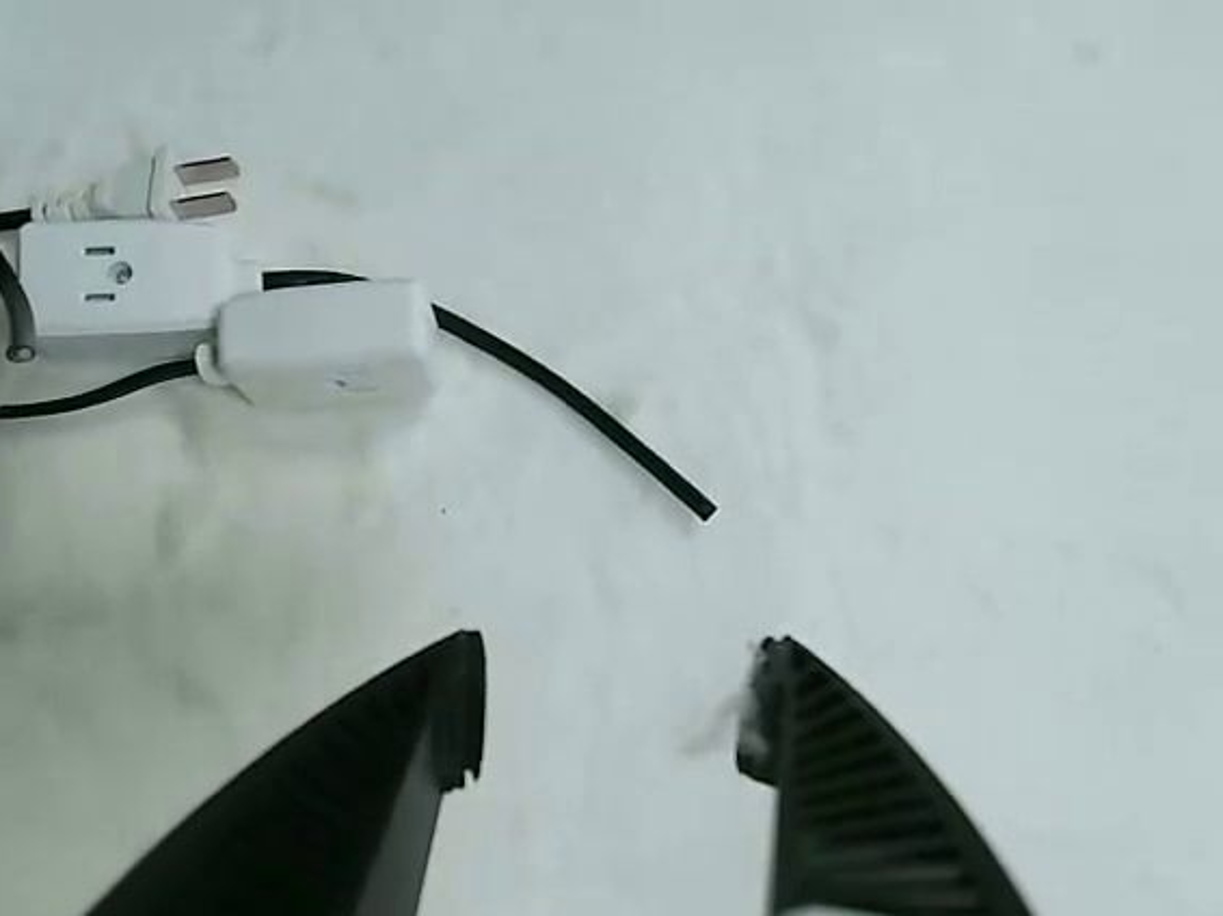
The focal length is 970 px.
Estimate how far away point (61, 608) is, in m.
0.23
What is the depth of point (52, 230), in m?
0.22
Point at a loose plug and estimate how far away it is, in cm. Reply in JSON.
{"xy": [167, 182], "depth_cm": 23.3}
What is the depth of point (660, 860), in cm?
22.4
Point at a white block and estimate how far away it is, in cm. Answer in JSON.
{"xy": [327, 348], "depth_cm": 21.9}
